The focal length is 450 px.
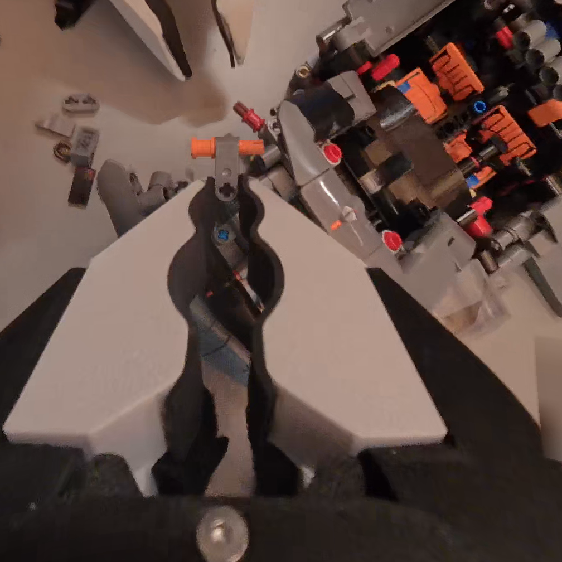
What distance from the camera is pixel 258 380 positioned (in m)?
0.075

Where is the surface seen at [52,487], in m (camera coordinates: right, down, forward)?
(-0.030, 0.026, 0.058)

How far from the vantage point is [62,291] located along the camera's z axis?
0.084 metres

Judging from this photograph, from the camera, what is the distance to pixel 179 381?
0.072 m

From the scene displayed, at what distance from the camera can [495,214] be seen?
0.199 meters

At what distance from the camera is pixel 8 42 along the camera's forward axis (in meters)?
0.171

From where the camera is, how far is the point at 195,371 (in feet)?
0.250

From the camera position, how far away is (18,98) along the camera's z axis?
173 millimetres

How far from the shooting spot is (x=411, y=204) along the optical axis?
0.157 m

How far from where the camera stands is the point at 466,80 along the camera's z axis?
18.7 cm

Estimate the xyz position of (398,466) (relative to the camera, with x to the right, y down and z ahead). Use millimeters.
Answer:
(15, 24, 66)
